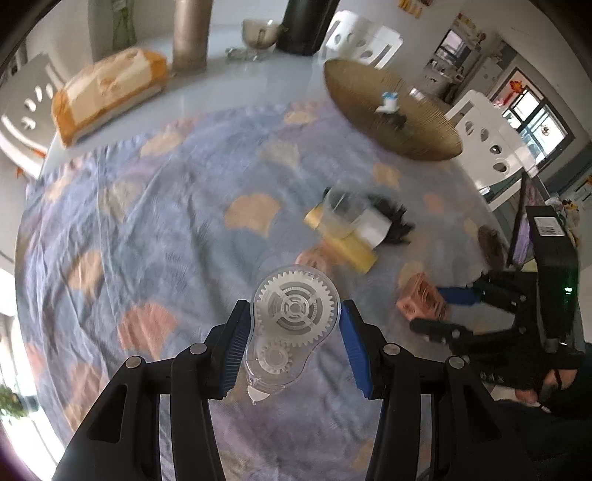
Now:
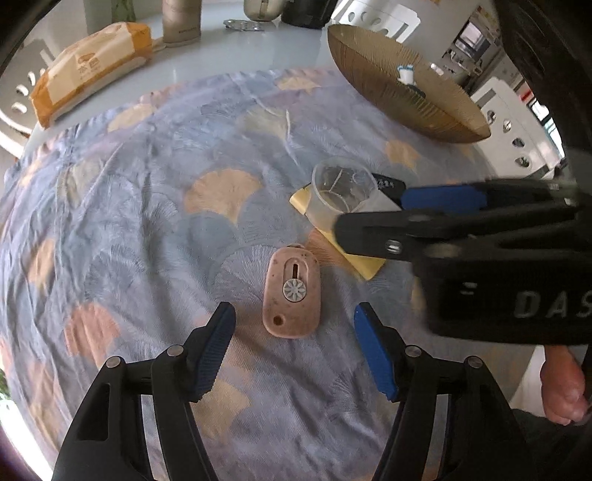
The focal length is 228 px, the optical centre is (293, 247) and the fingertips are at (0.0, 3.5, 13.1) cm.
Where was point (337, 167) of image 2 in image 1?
[342, 192]
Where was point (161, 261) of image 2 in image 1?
[211, 265]
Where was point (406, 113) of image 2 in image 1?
[389, 141]
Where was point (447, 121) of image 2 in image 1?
[424, 146]
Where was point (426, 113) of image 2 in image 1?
[406, 141]
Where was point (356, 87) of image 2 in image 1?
[347, 117]
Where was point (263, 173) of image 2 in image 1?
[283, 196]
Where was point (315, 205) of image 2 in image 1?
[326, 220]
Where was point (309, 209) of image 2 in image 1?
[322, 223]
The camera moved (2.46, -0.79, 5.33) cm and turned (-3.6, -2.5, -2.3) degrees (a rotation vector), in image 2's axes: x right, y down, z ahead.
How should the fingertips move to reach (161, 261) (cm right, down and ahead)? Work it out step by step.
In image 1: (211, 265)
Lens distortion: too large to triangulate
Depth ≈ 12.6 cm
Right of the camera ≈ -8.3 cm
Down from the camera ≈ 0.9 cm
From the fingertips = (right, down, depth) − fingertips = (-8.3, 0.9, 12.6) − (0.0, 3.5, 13.1) = (-8.3, -2.6, -0.5) cm
Between the fingers? no
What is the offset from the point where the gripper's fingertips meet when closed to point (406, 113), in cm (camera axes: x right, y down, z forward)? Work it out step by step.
In image 1: (389, 141)
Lens distortion: too large to triangulate
Depth ≈ 18.4 cm
Right of the camera ≈ 11.6 cm
Down from the camera ≈ -13.8 cm
From the fingertips = (right, down, depth) − fingertips = (11.6, -13.8, 18.4) − (0.0, 3.5, 13.1) = (11.6, -17.3, 5.3) cm
Between the fingers? no
